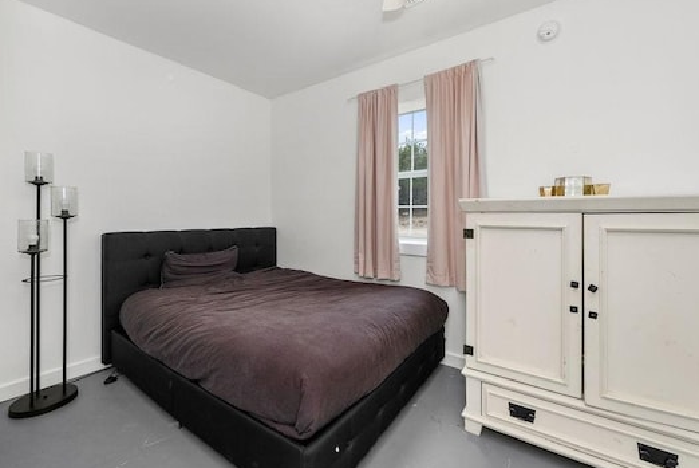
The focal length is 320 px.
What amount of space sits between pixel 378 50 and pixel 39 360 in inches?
125

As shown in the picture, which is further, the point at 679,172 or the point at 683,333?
the point at 679,172

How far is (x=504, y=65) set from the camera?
214 centimetres

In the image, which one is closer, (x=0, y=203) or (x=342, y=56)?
(x=0, y=203)

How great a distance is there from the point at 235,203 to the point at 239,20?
5.68 feet

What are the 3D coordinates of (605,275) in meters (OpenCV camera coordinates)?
(1.14, 0.18, 1.36)

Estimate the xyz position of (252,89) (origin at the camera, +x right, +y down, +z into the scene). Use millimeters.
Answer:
(-1041, -1583, 3395)

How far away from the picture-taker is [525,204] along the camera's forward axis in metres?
1.52

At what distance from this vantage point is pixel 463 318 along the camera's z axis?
7.99 ft

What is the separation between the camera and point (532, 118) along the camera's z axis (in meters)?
2.06

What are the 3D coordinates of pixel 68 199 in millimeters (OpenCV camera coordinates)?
(-1762, -231, 2076)

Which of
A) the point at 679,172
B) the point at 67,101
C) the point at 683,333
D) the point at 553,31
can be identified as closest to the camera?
the point at 683,333

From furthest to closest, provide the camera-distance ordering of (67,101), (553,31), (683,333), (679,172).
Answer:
(67,101)
(553,31)
(679,172)
(683,333)

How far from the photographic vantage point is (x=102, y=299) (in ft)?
8.01

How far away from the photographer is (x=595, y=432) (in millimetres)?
1419

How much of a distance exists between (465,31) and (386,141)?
39.7 inches

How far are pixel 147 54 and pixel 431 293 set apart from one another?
120 inches

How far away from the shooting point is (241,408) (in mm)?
1415

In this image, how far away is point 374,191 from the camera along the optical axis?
2.76 meters

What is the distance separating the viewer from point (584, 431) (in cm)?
144

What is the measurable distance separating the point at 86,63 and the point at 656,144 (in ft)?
12.4

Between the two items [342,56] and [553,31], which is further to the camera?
[342,56]

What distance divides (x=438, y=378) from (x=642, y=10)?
8.54 ft
